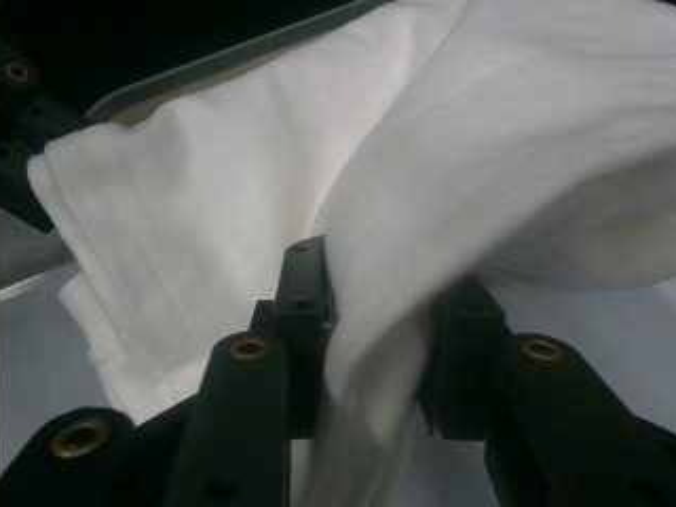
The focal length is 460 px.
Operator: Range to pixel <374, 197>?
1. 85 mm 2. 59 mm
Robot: 1
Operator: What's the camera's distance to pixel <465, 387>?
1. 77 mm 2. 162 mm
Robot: 1
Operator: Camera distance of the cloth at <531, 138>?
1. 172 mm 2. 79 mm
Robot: 2
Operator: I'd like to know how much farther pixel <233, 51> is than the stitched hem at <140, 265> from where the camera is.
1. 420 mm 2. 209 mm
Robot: 2
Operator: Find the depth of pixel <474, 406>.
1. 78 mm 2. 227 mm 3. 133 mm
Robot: 1
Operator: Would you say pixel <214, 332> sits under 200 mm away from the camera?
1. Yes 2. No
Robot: 1
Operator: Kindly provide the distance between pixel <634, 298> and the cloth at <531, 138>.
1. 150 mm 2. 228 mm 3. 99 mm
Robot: 2
